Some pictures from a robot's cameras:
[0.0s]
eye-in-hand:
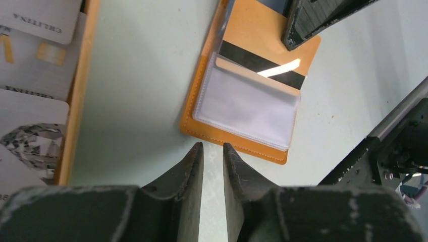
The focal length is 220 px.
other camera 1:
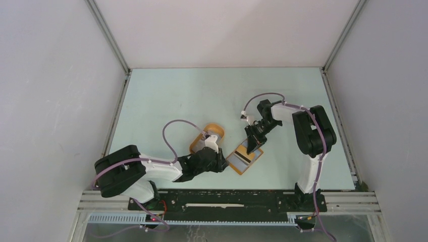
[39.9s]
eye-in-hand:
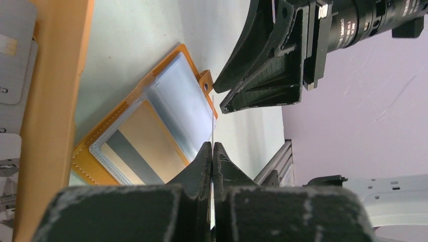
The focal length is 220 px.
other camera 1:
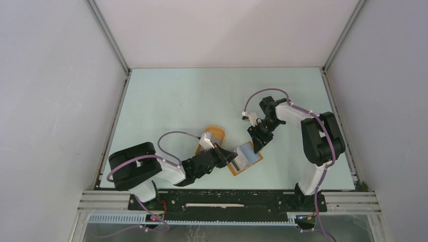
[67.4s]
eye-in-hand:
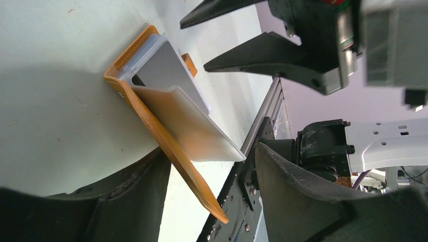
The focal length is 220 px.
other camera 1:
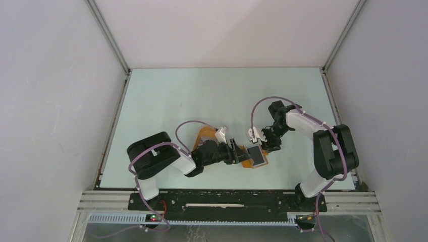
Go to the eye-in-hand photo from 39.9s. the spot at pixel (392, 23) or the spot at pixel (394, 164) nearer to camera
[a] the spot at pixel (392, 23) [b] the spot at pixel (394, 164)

[a] the spot at pixel (392, 23)

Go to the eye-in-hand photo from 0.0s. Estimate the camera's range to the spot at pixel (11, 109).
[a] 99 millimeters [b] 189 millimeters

[a] 99 millimeters

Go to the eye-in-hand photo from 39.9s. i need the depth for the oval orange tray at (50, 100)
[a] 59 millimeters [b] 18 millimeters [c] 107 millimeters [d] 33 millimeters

[c] 107 millimeters

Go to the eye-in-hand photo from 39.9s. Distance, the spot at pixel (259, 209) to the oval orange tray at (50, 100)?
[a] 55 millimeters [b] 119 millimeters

[b] 119 millimeters

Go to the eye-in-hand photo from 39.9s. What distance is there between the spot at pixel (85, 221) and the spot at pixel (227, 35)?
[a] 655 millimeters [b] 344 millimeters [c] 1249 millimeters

[b] 344 millimeters

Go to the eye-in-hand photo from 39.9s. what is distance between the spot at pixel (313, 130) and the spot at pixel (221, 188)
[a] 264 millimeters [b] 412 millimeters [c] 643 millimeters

[c] 643 millimeters

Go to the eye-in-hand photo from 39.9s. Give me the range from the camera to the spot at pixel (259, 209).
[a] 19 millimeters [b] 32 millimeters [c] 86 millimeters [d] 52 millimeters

[b] 32 millimeters

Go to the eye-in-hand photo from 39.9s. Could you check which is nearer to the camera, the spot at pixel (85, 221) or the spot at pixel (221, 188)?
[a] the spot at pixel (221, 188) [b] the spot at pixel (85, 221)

[b] the spot at pixel (85, 221)

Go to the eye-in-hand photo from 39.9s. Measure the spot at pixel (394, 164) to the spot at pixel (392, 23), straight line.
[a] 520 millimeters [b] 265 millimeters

[a] 520 millimeters

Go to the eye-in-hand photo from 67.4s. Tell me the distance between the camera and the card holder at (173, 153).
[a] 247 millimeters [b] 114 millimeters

[b] 114 millimeters

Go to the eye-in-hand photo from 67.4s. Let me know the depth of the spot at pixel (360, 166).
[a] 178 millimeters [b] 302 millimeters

[b] 302 millimeters

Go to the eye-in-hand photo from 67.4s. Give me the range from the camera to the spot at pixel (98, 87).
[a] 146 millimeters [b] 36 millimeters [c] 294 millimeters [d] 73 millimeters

[a] 146 millimeters

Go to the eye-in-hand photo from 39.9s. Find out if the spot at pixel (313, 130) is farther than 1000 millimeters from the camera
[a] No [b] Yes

[a] No

